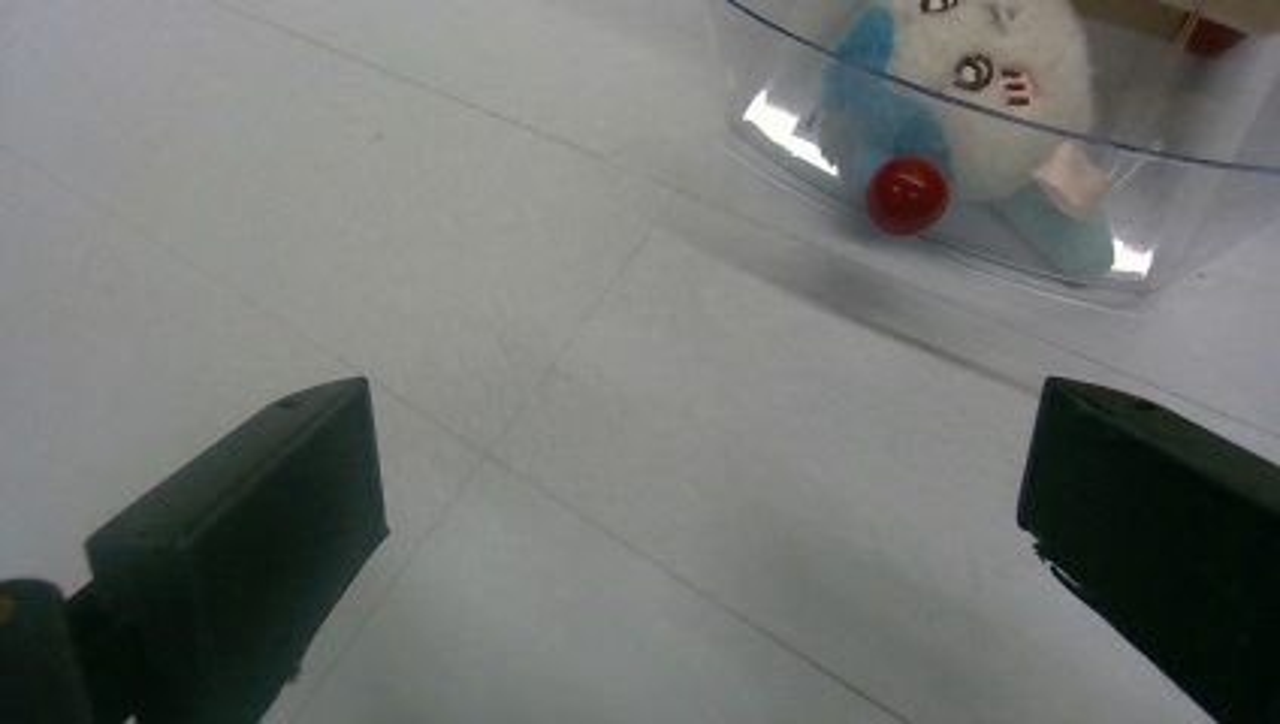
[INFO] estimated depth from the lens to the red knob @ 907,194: 0.138 m
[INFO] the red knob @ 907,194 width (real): 0.016 m
